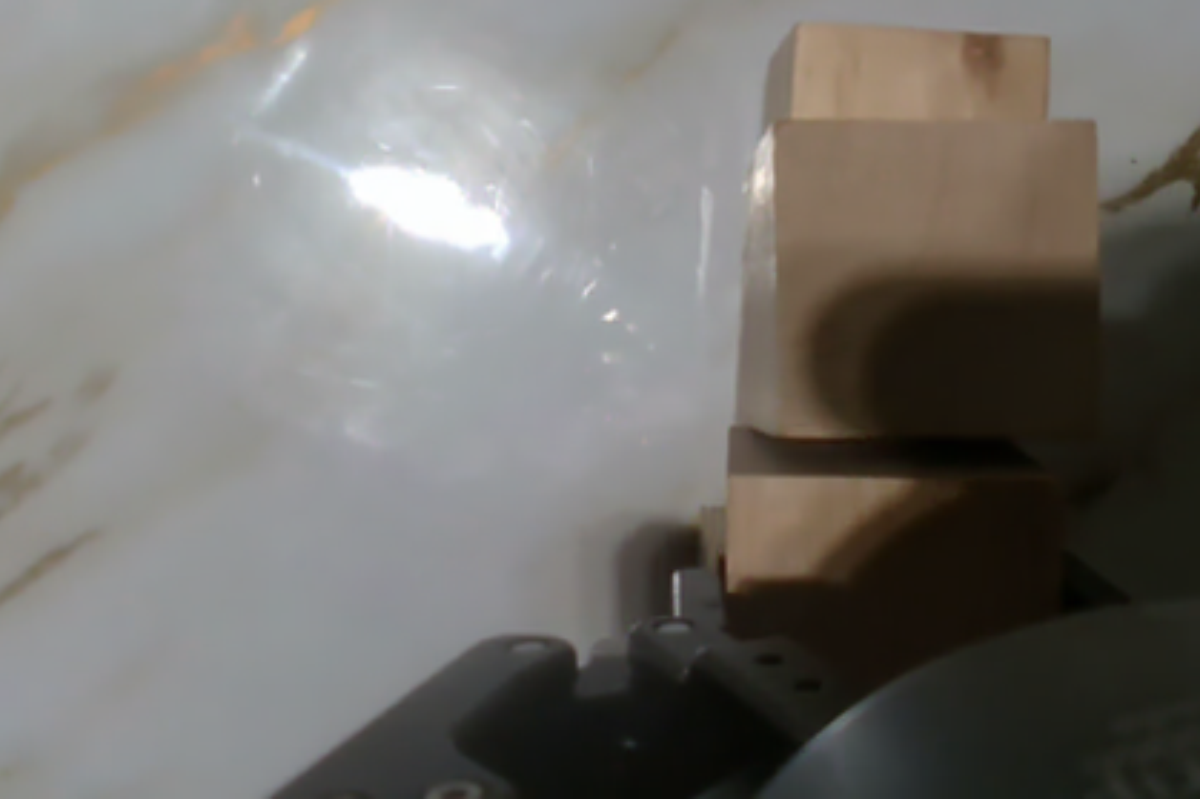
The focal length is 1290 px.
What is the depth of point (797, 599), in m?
0.17
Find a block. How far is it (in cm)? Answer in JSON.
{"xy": [920, 221], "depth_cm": 19.3}
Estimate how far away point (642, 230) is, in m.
0.29
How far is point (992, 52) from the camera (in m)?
0.24
